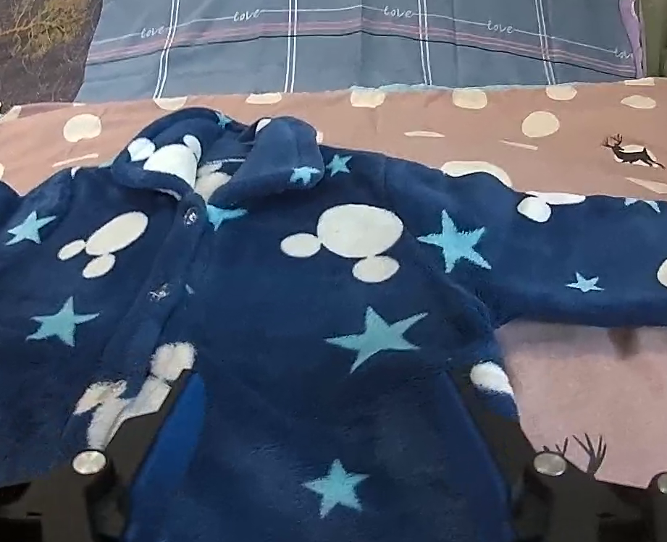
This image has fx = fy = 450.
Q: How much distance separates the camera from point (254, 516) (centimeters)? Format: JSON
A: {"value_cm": 16.0}
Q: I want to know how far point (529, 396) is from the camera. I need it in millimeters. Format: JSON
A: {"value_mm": 217}
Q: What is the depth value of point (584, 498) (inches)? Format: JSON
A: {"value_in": 2.5}
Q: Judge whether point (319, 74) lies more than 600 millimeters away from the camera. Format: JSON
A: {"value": true}
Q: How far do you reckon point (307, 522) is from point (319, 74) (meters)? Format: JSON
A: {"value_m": 0.913}
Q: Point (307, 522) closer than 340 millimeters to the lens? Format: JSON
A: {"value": true}
